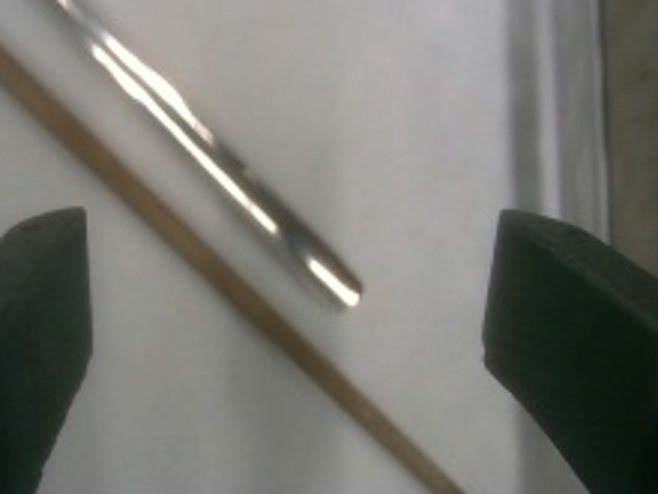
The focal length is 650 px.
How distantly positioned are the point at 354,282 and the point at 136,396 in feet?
0.19

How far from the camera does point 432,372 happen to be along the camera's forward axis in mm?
167

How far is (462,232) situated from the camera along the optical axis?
0.17 metres

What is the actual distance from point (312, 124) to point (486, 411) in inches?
3.26

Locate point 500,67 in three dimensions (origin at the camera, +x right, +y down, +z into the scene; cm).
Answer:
(4.2, -4.5, 16.8)

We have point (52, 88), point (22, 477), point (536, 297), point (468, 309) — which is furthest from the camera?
point (468, 309)

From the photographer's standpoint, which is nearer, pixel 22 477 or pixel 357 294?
pixel 22 477

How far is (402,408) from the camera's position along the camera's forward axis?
0.17 meters

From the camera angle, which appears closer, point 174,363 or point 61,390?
point 61,390

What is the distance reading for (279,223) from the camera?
15.8 centimetres

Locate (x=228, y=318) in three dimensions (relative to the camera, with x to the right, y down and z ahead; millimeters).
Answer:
(-24, 17, 156)

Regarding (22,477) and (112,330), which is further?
(112,330)

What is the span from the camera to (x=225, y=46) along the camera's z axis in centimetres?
15.3

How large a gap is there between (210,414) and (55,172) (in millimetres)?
69

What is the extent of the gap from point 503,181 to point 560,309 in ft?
0.28

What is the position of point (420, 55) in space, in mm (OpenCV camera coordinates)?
(22, -48, 164)

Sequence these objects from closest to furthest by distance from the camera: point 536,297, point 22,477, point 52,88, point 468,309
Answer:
point 22,477, point 536,297, point 52,88, point 468,309

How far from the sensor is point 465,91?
167 millimetres

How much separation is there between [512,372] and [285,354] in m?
0.07

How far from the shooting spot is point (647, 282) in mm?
83

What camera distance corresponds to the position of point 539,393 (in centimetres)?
9.3

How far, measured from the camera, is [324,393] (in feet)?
0.53
